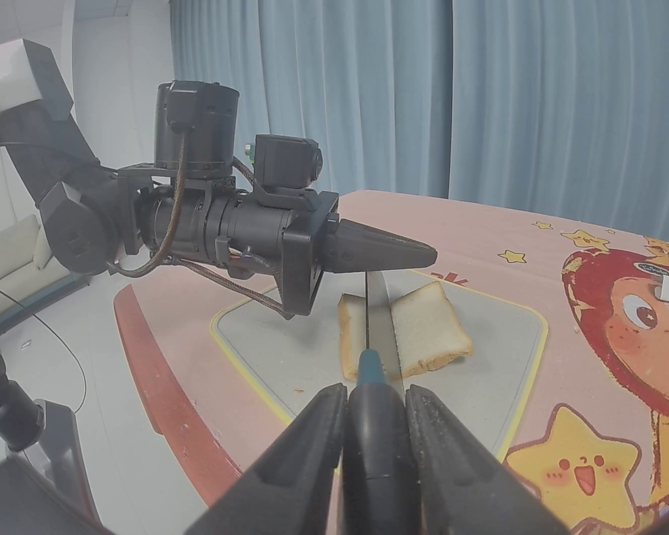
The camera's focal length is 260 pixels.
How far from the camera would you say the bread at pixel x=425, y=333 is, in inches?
6.9
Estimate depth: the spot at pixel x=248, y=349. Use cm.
21.2
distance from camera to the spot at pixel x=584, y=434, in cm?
9.5
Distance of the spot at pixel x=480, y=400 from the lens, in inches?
5.4
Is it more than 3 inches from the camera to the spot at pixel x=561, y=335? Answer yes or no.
yes
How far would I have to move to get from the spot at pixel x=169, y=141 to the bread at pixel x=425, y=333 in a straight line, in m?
0.212
